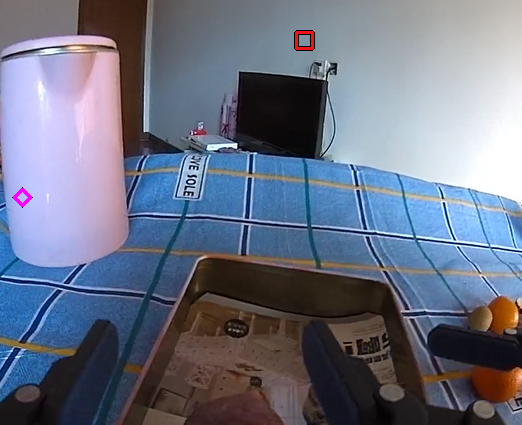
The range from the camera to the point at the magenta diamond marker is 257 millimetres.
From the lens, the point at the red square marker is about 1862 millimetres away.
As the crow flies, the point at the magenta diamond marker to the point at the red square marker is 1965 millimetres.
